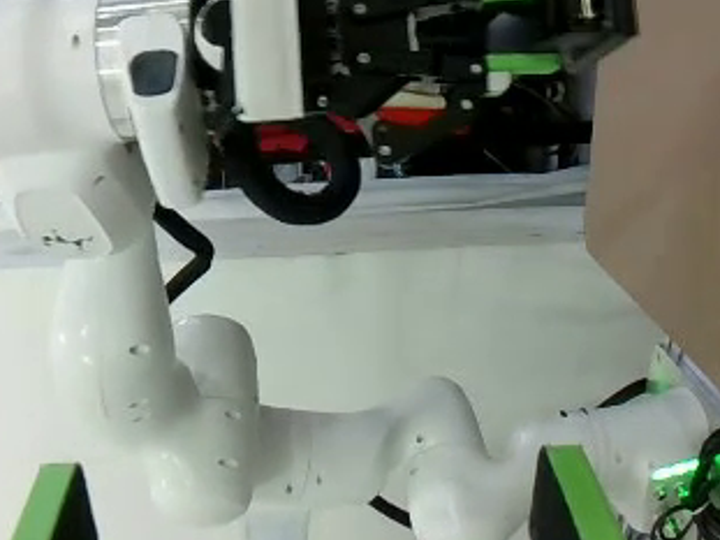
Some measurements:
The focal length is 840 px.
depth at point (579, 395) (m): 2.300
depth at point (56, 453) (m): 2.039
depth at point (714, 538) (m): 0.922
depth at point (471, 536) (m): 0.907
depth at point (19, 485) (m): 2.063
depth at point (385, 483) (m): 0.967
